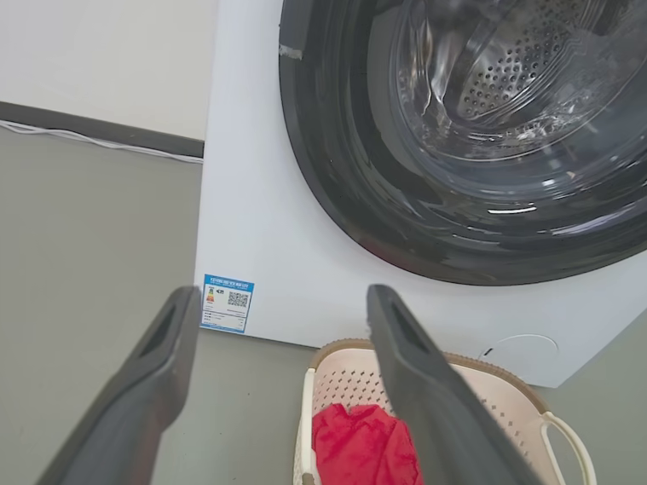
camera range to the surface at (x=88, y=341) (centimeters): 58
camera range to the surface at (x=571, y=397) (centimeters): 72
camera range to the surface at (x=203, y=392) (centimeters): 57
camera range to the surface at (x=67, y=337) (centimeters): 58
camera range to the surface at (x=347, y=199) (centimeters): 44
